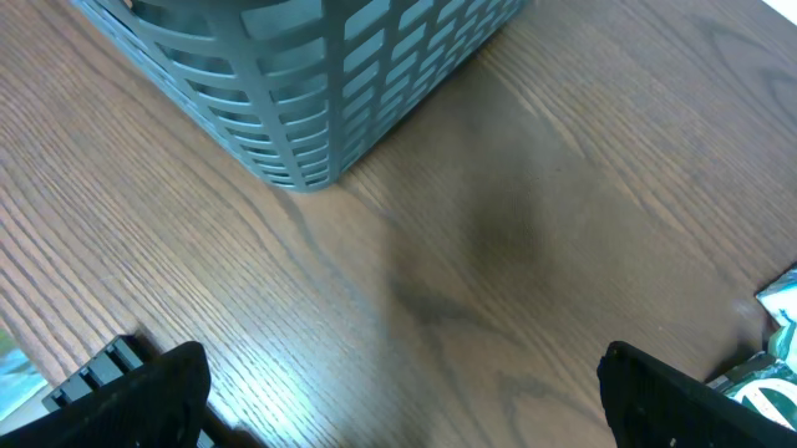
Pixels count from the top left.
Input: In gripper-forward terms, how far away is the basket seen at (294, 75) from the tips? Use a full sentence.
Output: Ignoring sideways offset, the basket seen at (294, 75) is ahead of the fingertips along the gripper's axis by 10.7 centimetres.
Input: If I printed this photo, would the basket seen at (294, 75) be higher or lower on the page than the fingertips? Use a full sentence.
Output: In the photo, the basket seen at (294, 75) appears higher than the fingertips.
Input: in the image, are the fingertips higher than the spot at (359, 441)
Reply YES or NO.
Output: YES.
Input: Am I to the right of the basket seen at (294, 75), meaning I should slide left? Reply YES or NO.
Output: YES.
